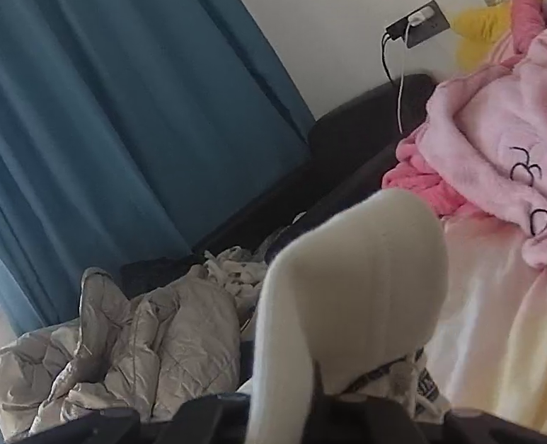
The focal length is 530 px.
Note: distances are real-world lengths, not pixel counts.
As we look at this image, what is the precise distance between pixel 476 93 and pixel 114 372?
2.903 feet

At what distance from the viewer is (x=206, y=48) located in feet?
5.77

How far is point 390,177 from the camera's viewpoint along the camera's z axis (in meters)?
0.73

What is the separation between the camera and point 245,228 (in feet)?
5.58

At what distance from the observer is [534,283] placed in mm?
448

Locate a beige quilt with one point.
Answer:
[134, 350]

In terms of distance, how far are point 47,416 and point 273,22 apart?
1430mm

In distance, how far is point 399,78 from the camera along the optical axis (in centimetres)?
139.3

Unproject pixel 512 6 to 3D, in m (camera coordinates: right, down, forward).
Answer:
(0.405, -0.375, 0.790)

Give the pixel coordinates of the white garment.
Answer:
[360,273]

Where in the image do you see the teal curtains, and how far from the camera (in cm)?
(55, 74), 149.1 cm

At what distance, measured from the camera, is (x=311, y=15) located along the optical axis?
5.283 feet

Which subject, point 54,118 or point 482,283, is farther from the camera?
point 54,118

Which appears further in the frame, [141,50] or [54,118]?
[141,50]

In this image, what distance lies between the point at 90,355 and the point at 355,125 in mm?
1027

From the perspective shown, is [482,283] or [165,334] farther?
[165,334]

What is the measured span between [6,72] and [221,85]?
72.5 centimetres

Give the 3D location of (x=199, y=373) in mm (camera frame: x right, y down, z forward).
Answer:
(-153, 307, 1039)

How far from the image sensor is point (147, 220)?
158.4cm

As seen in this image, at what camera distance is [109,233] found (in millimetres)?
1535
